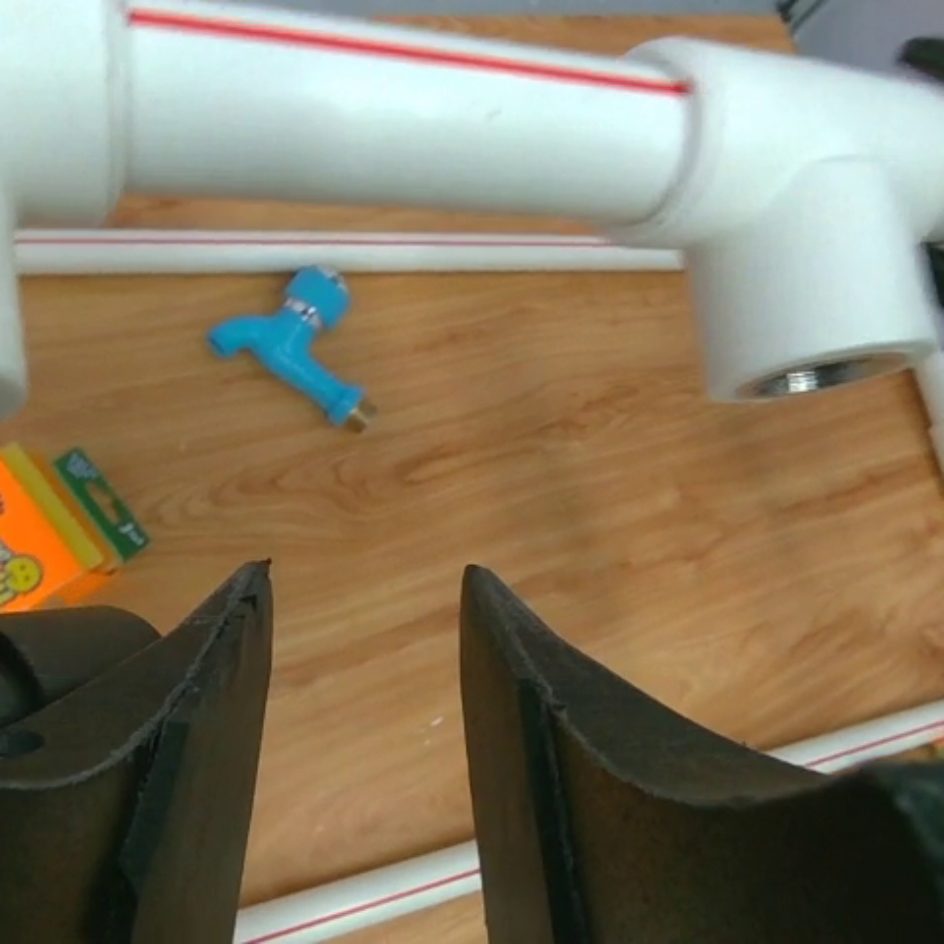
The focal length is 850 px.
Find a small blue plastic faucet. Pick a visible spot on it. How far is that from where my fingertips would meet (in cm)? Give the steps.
Where the fingertips would meet: at (363, 580), depth ≈ 14.9 cm
Small blue plastic faucet: at (278, 335), depth ≈ 51.0 cm
Forward = object depth − fingertip depth = 51.0 − 14.9 = 36.1 cm
Right of the fingertips ≈ -5.4 cm
Down from the fingertips ≈ -10.5 cm
Straight-line distance = √(forward² + right² + down²) = √(36.1² + (-5.4)² + (-10.5)²) = 38.0 cm
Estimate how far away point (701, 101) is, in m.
0.129
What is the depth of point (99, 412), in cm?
48.3
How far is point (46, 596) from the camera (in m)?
0.384
